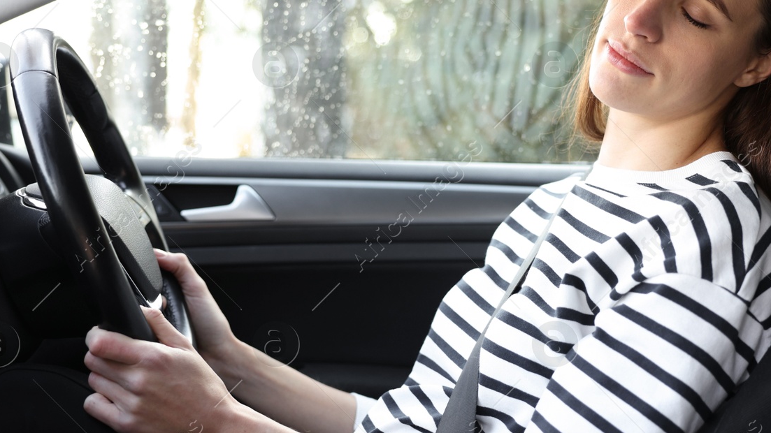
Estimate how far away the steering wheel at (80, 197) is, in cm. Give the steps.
Edge pixels: (25, 30), (151, 341)
True size ≈ 32.1 cm
Apparent size = √((151 - 25)² + (341 - 30)²) = 336 px
Focal length ≈ 900 px
Depth = focal length · true size / apparent size = 900 · 32.1 / 336 = 86.0 cm
